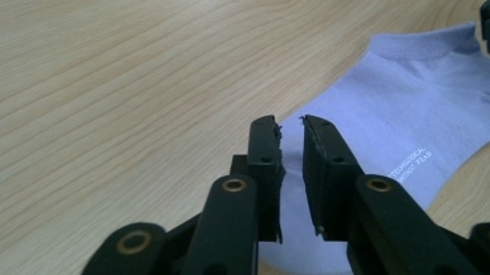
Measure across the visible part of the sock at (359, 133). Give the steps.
True span ≈ 8.4 cm
Edge pixels: (323, 94), (427, 206)
Span in the image = √((427 − 323)² + (206 − 94)²) = 153 px
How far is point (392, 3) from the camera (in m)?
0.226
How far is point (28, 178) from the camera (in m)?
0.140
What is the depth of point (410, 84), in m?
0.184
